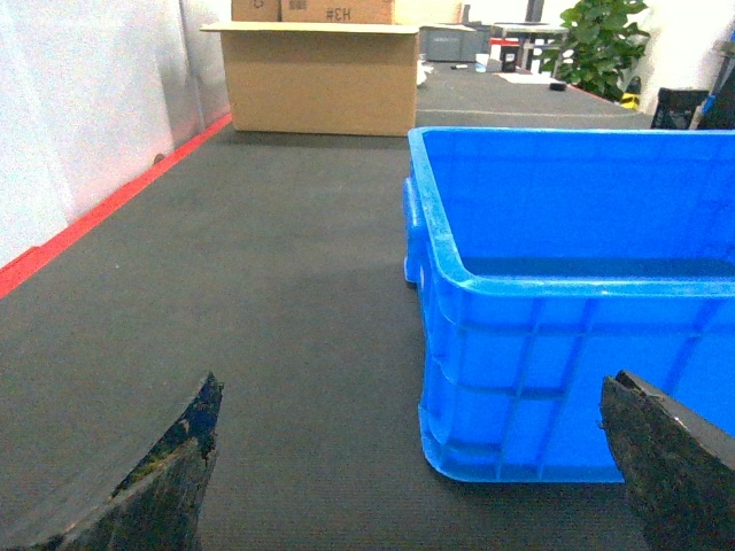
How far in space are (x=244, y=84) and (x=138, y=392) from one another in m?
0.902

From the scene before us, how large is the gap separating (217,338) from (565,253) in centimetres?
42.2

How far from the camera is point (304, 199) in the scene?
0.792 metres

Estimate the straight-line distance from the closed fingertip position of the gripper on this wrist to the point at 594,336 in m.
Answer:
0.189

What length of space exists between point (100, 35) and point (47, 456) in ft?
2.385

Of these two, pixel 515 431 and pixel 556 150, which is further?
pixel 556 150

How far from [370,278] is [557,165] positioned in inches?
9.79

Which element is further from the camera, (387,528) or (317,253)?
(317,253)

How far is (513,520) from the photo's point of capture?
0.308 meters

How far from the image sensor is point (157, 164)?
3.085 ft

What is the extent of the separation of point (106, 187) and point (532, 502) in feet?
2.666

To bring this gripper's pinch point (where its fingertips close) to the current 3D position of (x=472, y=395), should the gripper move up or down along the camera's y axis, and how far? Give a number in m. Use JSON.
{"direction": "down", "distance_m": 0.044}

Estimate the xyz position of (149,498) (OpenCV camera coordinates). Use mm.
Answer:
(-35, 32, 71)

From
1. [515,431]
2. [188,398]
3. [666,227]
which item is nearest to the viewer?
[188,398]

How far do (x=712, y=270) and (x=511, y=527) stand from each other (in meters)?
0.454

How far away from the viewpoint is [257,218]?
28.43 inches

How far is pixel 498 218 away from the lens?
1.832 feet

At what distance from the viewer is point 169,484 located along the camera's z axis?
0.244 ft

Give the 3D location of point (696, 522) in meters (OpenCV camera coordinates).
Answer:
(0.051, 0.038, 0.075)

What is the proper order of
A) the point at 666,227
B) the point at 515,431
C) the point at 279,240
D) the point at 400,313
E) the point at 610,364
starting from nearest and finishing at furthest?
the point at 610,364
the point at 515,431
the point at 400,313
the point at 666,227
the point at 279,240

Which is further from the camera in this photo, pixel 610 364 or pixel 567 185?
pixel 567 185

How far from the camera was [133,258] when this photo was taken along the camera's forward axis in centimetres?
60.5

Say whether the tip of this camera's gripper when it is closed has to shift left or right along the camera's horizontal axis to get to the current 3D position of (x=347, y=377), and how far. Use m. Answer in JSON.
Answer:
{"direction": "left", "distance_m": 0.037}

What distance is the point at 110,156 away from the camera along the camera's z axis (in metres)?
0.808

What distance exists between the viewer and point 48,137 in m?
0.661

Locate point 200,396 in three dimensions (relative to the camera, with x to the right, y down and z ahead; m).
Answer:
(-0.035, 0.021, 0.091)

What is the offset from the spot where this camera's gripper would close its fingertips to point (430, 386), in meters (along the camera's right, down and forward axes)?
(0.028, 0.048, 0.231)
